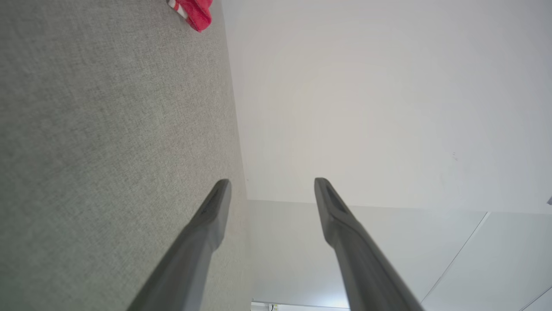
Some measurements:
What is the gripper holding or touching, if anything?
Nothing, it's empty.
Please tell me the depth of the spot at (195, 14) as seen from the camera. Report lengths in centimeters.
18
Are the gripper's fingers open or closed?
The gripper's fingers are open, with a gap between them.
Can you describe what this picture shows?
Two dark gripper fingers point over a grey textured surface next to a plain white area, with part of something red at the top edge.
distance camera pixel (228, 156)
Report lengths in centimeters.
32
